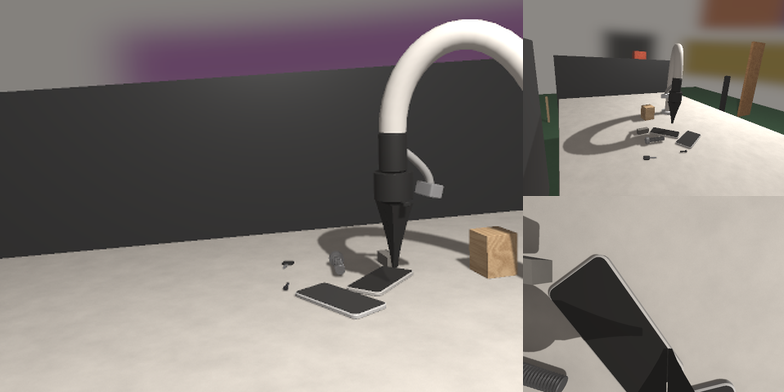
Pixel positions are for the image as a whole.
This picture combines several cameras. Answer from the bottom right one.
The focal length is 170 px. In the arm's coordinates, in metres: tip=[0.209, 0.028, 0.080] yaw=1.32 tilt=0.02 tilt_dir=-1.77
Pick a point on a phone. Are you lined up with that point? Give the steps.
Phone: at (611, 322)
Going straight down, the gripper lands at: (669, 331)
Offset right in the picture ≈ -0.057 m
Offset up in the picture ≈ 0.011 m
Picture right, in the arm's axes = (cos(yaw), sin(yaw)) = (cos(1.32), sin(1.32)) = (0.248, 0.969)
Picture up, in the arm's axes = (-sin(yaw), cos(yaw)) = (-0.969, 0.248)
Move = offset right × picture right + offset up × picture up = -0.057 × (0.248, 0.969) + 0.011 × (-0.969, 0.248) = (-0.025, -0.053) m
Goal = tip + move = (0.209, 0.028) + (-0.025, -0.053) = (0.184, -0.025) m
Distance to move = √((-0.025)² + (-0.053)²) = 0.059 m
Lined up (within 0.02 m)? 0.059 ≥ 0.02, so no
